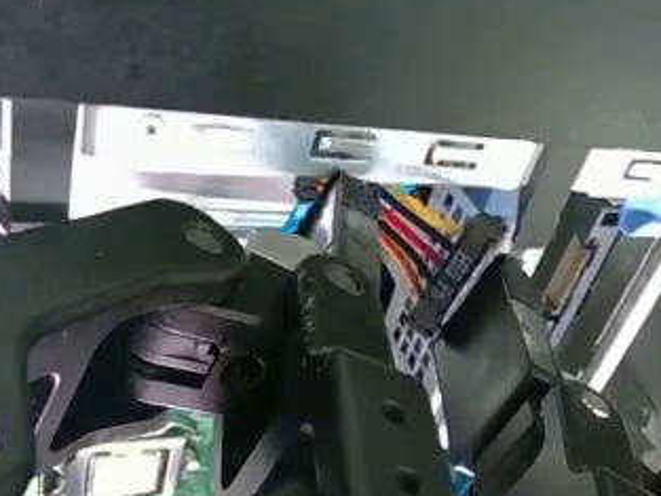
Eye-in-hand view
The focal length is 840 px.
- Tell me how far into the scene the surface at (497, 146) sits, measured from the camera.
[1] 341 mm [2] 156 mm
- [2]
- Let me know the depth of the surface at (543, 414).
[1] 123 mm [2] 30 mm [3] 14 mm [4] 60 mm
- [1]
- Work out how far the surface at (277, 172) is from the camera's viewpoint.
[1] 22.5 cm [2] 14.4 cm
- [2]
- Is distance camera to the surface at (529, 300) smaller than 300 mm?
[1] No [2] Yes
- [2]
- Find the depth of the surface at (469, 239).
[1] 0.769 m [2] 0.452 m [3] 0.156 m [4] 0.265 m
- [3]
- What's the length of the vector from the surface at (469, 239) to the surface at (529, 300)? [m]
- 0.016 m
